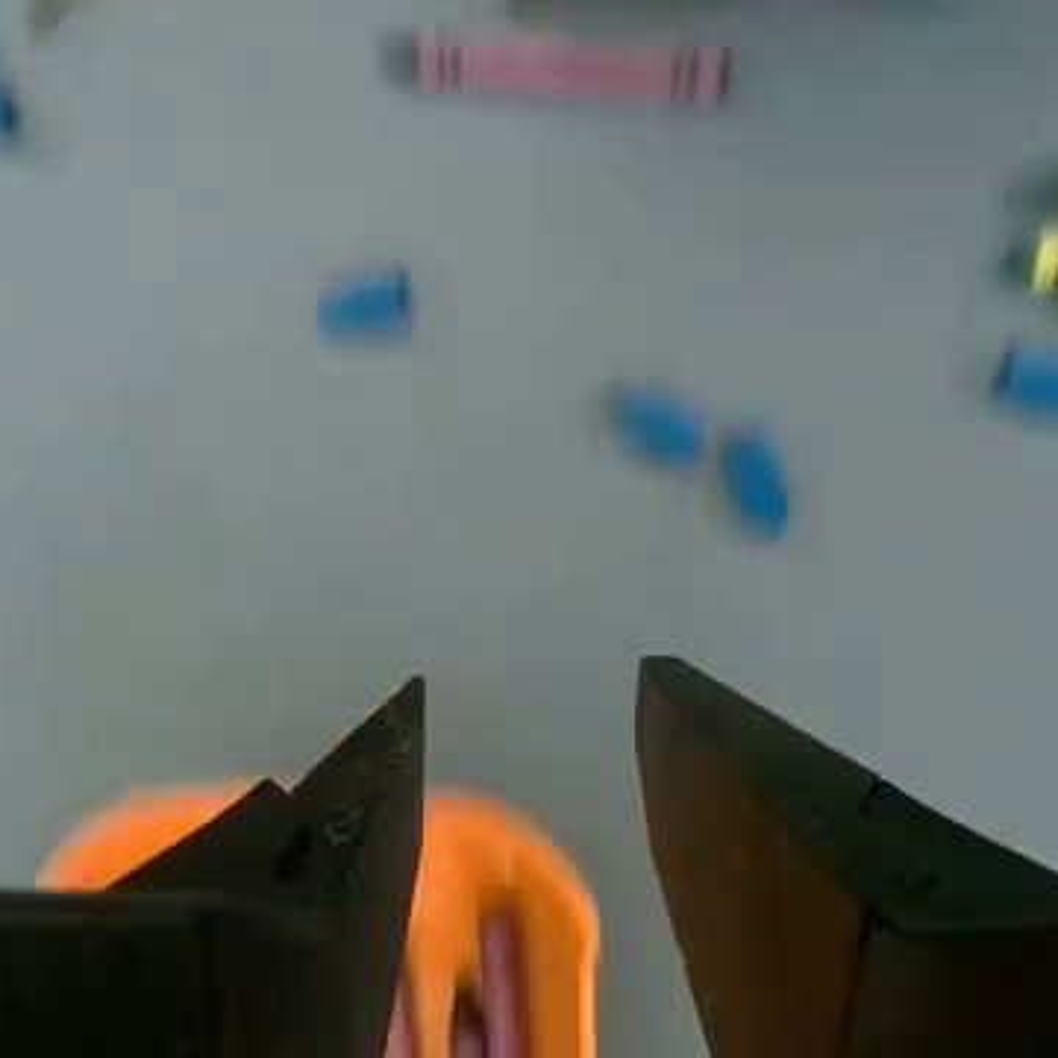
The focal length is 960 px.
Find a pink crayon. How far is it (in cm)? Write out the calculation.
Location: (539, 69)
Edge pixels: (385, 57), (725, 78)
Apparent size = sqrt((725 - 385)^2 + (78 - 57)^2) = 341 px
Real size ≈ 8.9 cm
Distance from the camera = focal length * real size / apparent size = 960 * 8.9 / 341 = 25.1 cm
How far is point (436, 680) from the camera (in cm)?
23.0
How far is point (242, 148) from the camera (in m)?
0.258
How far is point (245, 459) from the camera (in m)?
0.245
